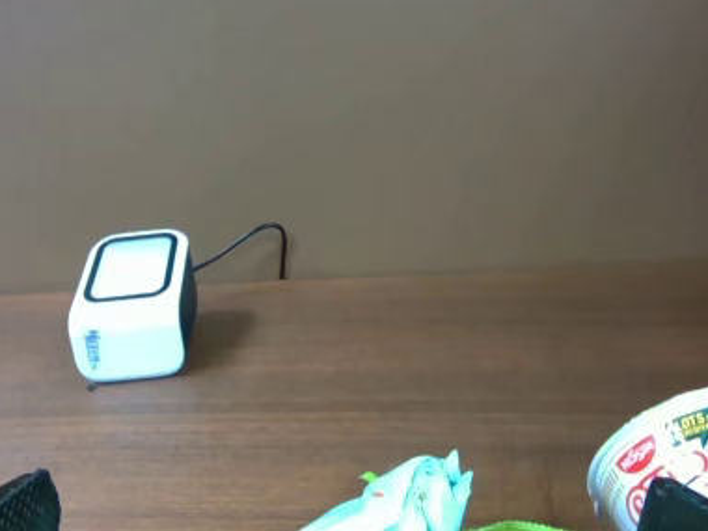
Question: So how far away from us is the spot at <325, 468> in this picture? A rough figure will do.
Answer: 15 in

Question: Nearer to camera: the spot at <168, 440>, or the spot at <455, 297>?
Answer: the spot at <168, 440>

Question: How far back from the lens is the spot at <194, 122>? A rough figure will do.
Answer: 23 in

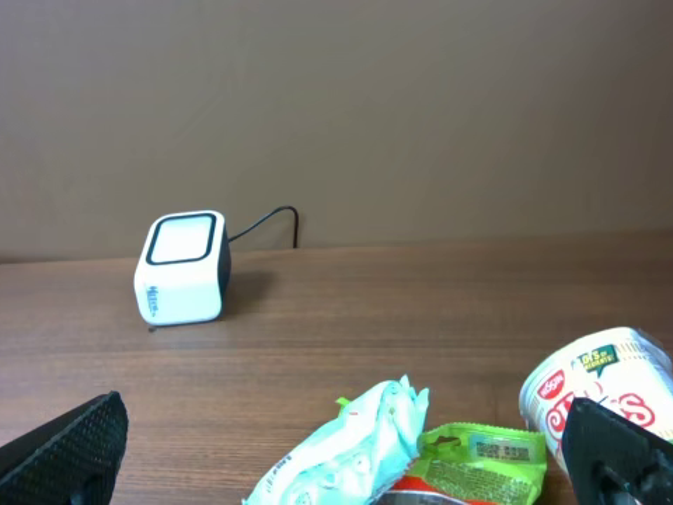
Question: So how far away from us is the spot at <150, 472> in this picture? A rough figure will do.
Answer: 13 in

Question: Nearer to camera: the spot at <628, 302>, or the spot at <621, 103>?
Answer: the spot at <628, 302>

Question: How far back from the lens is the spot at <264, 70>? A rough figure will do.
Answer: 22 in

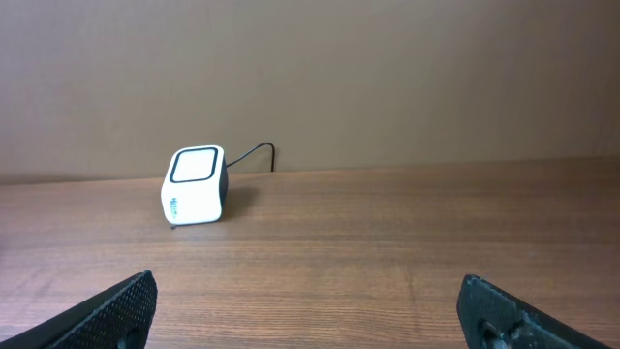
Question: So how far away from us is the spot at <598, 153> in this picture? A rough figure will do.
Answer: 23 in

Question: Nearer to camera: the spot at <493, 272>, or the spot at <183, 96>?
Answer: the spot at <493, 272>

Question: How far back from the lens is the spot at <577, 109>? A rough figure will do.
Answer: 22 in

